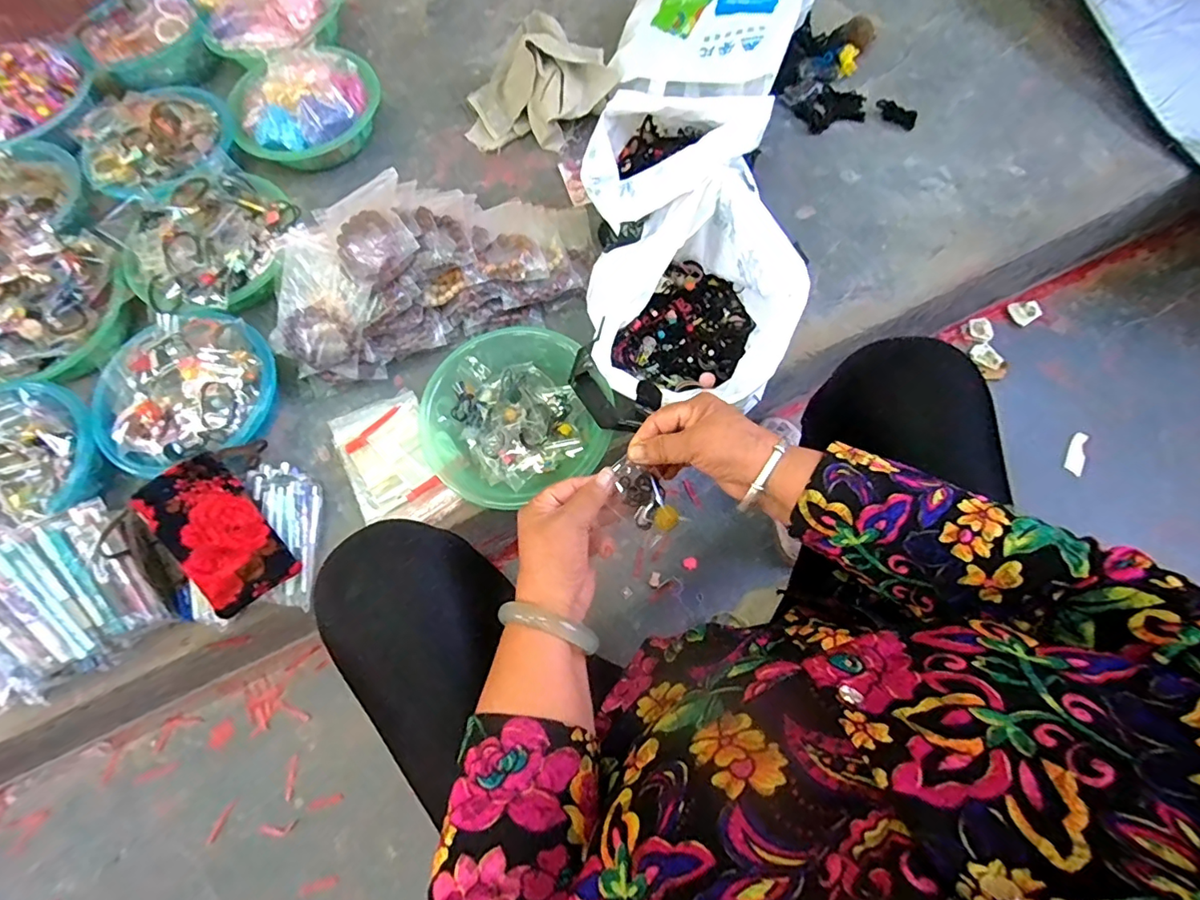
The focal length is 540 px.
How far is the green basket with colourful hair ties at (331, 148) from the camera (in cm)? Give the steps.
Endpoints: (227, 102), (381, 102)
Actual size ~ 25.1 cm
Size in the image = 381 - 227 = 154 px
Distance = focal length * actual size / size in the image = 540 * 25.1 / 154 = 88.0 cm
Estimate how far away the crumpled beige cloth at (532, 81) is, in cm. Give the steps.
Endpoints: (563, 29), (477, 148)
Actual size ~ 23.7 cm
Size in the image = sqrt((563 - 477)**2 + (148 - 29)**2) = 147 px
Distance = focal length * actual size / size in the image = 540 * 23.7 / 147 = 87.1 cm
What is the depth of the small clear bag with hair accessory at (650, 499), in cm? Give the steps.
Endpoints: (623, 456), (666, 533)
Actual size ~ 7.2 cm
Size in the image = sqrt((666 - 623)**2 + (533 - 456)**2) = 88 px
Distance = focal length * actual size / size in the image = 540 * 7.2 / 88 = 44.2 cm
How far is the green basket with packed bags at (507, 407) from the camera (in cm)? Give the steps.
Endpoints: (418, 426), (581, 347)
Actual size ~ 23.1 cm
Size in the image = sqrt((581 - 418)**2 + (426 - 347)**2) = 181 px
Distance = focal length * actual size / size in the image = 540 * 23.1 / 181 = 68.9 cm
